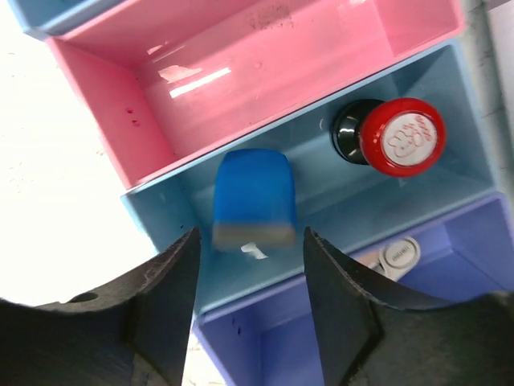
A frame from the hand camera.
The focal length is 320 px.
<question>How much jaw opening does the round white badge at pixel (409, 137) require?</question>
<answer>2.3 cm</answer>
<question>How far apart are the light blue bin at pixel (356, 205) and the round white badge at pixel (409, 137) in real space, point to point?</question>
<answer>7.4 cm</answer>
